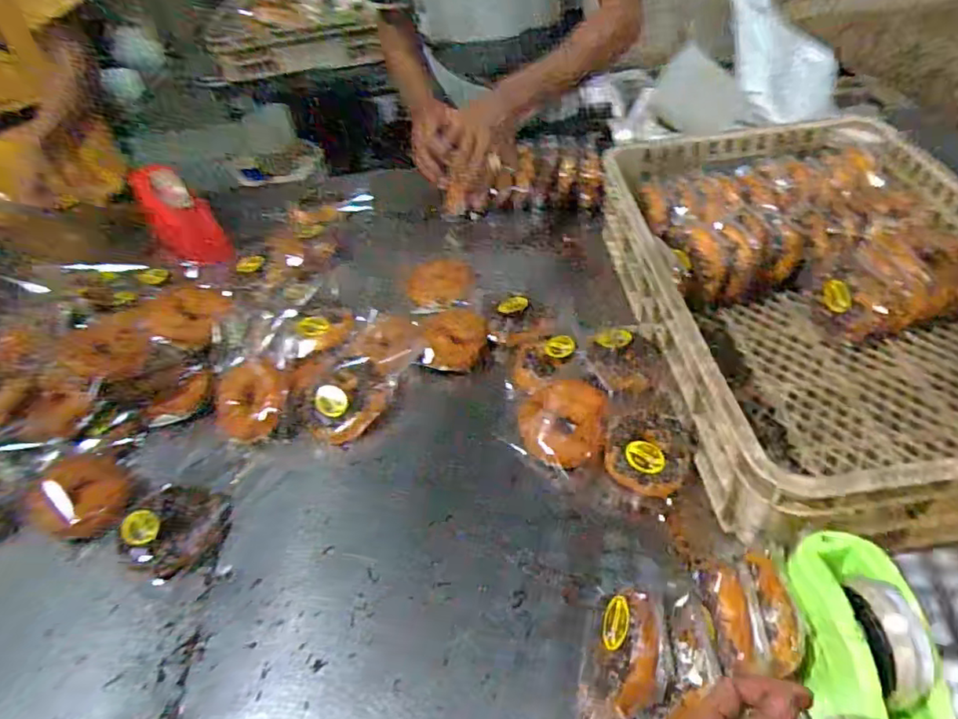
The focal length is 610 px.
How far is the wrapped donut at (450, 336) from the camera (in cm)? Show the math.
Endpoints: (420, 332), (488, 332)
True span ≈ 9.0 cm
Span in the image = 488 - 420 = 68 px
Depth = focal length * true span / span in the image = 610 * 9.0 / 68 = 80.7 cm
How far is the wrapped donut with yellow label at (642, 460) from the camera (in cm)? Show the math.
Endpoints: (603, 454), (692, 454)
True span ≈ 9.6 cm
Span in the image = 692 - 603 = 89 px
Depth = focal length * true span / span in the image = 610 * 9.6 / 89 = 65.8 cm
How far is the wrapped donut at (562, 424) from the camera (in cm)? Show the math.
Endpoints: (517, 424), (606, 424)
True span ≈ 10.2 cm
Span in the image = 606 - 517 = 89 px
Depth = focal length * true span / span in the image = 610 * 10.2 / 89 = 69.9 cm
